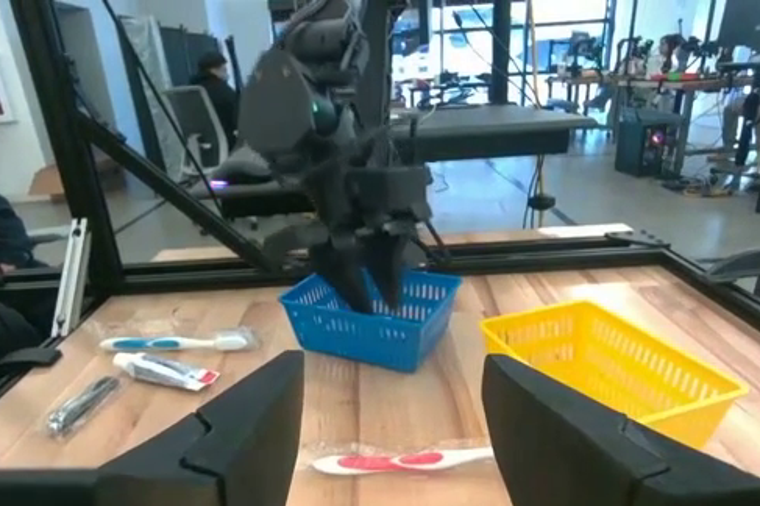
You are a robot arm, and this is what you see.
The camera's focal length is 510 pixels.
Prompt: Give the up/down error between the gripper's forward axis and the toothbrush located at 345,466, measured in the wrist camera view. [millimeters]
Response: 188 down

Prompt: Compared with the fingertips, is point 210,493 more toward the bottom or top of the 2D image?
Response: bottom

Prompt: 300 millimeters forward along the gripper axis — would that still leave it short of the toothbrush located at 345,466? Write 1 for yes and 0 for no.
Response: 0

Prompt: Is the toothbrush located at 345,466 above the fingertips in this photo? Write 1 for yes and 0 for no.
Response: 0

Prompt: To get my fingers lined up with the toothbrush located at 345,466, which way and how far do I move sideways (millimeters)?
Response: 18 to the left

